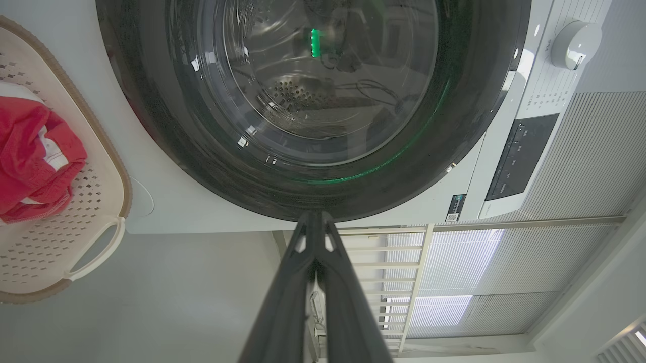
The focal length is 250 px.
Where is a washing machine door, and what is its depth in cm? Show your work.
Location: (151, 116)
Edges: (134, 111), (496, 111)
Size in pixels = 496 − 134 = 362 px
Actual size ≈ 45.1 cm
Distance from the camera = focal length × actual size / size in pixels = 250 × 45.1 / 362 = 31.1 cm
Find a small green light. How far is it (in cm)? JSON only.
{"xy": [315, 43], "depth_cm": 32.1}
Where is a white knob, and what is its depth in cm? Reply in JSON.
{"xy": [576, 44], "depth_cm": 27.7}
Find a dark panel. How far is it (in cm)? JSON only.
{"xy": [522, 156], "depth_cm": 38.5}
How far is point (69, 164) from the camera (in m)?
0.305
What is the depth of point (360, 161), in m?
0.366
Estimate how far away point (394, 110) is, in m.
0.335
